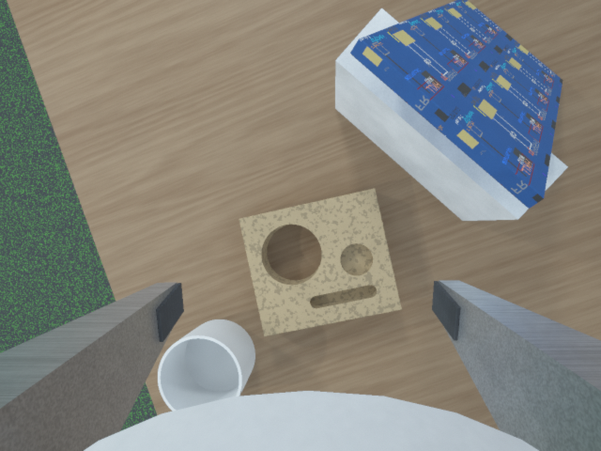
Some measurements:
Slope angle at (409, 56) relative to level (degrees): 48
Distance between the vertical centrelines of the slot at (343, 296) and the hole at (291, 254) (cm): 5.0
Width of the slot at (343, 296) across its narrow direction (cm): 0.9
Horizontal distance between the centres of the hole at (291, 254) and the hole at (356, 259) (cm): 4.9
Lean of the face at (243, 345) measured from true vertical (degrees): 1
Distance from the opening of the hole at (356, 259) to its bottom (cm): 0.9
